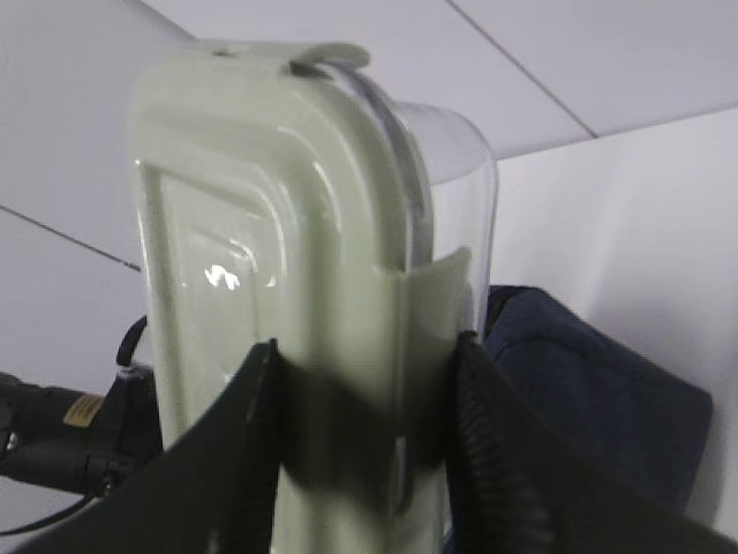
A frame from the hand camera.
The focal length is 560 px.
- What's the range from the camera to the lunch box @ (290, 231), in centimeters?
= 9.7
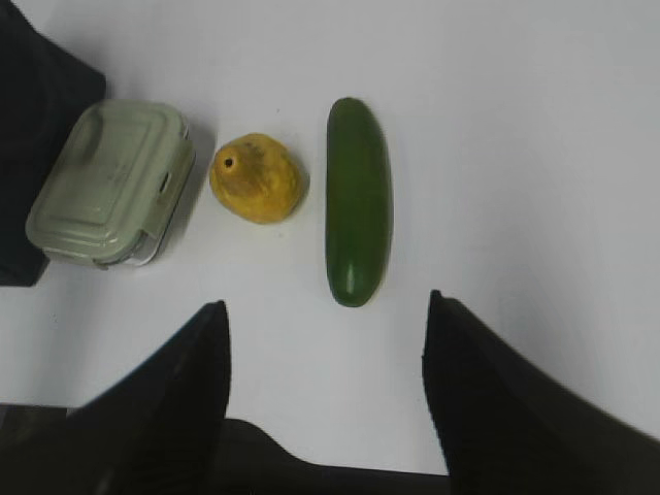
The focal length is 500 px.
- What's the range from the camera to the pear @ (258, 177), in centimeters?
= 36.9
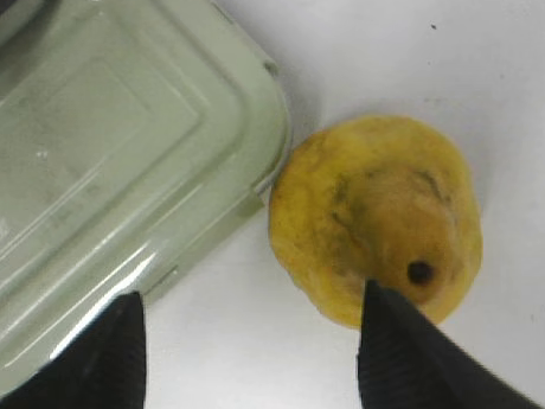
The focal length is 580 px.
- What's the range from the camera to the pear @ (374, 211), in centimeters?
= 15.5
